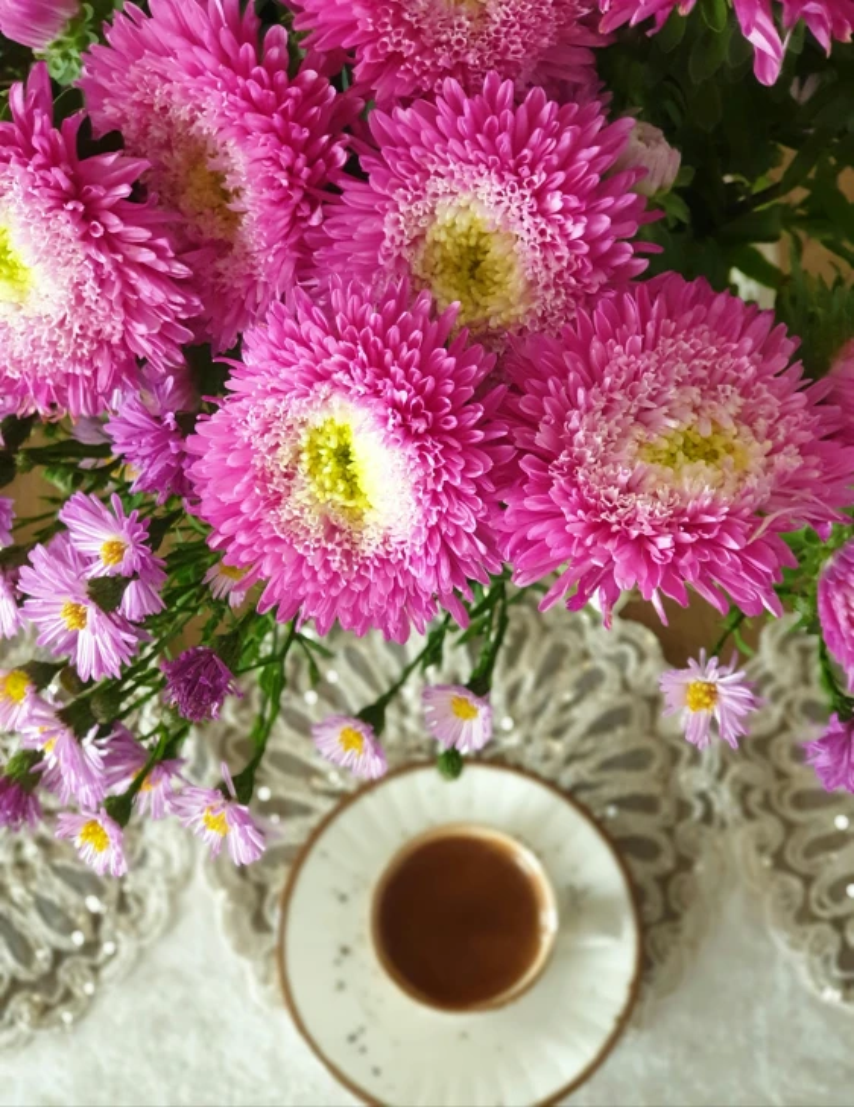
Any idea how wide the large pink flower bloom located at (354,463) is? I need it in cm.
8.2 centimeters
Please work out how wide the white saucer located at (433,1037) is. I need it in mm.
134 millimeters
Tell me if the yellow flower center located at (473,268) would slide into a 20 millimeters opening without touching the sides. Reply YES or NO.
NO
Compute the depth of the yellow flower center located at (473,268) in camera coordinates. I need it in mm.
384 millimeters
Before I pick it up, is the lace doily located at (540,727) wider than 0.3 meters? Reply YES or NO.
NO
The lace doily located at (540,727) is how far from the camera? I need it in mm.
622 millimeters
